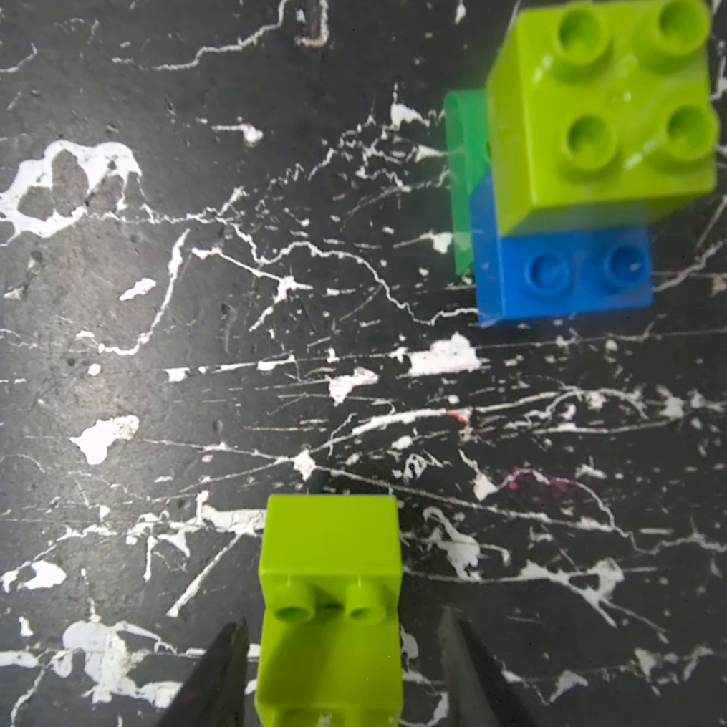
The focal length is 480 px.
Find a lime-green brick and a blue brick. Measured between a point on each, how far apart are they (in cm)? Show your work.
Lime-green brick: at (331, 685), depth ~ 9.1 cm
Blue brick: at (579, 271), depth ~ 10.1 cm
Difference across the image ~ 9.1 cm
Depth difference = 10.1 - 9.1 = 1.0 cm
Distance = sqrt(difference across the image**2 + depth difference**2) = sqrt(9.1**2 + 1.0**2) = 9.2 cm
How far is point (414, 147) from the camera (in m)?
0.14
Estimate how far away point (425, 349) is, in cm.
14.0
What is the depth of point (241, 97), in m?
0.14
